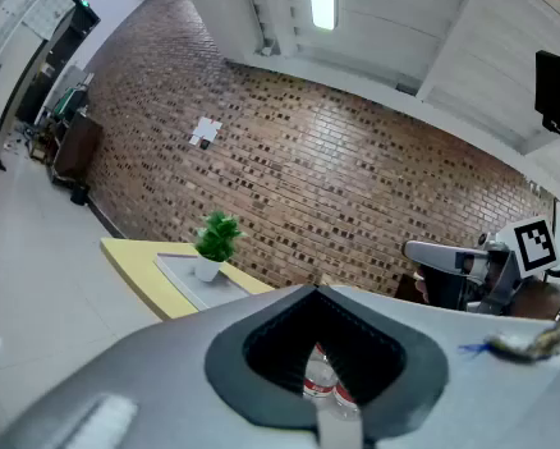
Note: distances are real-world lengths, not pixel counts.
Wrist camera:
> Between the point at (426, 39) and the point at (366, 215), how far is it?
about 1802 millimeters
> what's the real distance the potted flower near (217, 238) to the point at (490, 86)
about 2621 millimeters
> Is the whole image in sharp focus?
No, parts are blurry
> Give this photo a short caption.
Gripper's view of a tabletop and brick wall
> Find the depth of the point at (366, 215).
about 1574 millimeters
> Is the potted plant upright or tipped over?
The potted plant is standing upright.
